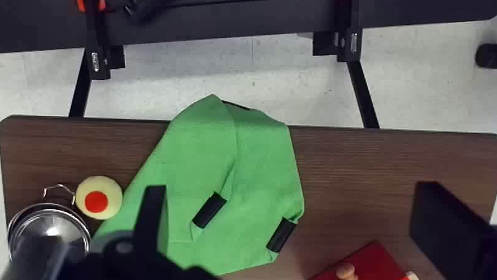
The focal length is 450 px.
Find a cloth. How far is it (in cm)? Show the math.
Position in the image: (191, 150)
Edge pixels: (149, 155), (286, 241)
Span in the image = sqrt((286 - 149)^2 + (241 - 155)^2) = 162 px
Physical span ≈ 20.9 cm
Depth = focal length * physical span / span in the image = 450 * 20.9 / 162 = 58.1 cm
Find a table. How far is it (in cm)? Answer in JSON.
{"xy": [358, 174], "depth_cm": 57.4}
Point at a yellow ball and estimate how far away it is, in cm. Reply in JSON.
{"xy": [98, 198], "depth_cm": 55.9}
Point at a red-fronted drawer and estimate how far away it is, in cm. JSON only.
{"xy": [371, 263], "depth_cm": 56.6}
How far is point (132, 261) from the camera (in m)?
0.105
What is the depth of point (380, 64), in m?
1.262
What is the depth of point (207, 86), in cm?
125.1
